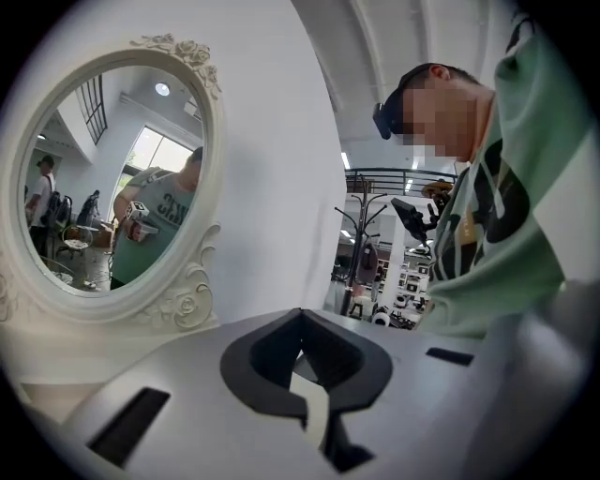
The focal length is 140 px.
Estimate the camera's range to point [316, 123].
79.9 cm
What's the distance from my viewpoint to point [253, 137]?
41.7 cm
Estimate how far from the lens point [394, 161] is.
427.5 cm
Need the farther of point [244, 220] and point [378, 145] from the camera.
point [378, 145]
